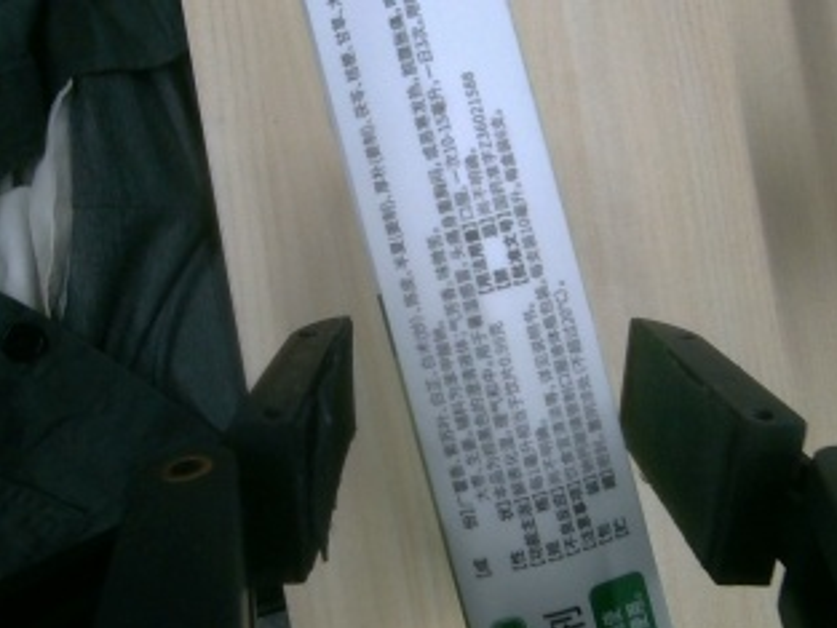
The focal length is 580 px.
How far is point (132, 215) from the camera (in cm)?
25.5
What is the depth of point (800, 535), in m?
0.068
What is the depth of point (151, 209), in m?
0.259
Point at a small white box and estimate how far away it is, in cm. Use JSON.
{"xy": [477, 322], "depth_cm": 7.9}
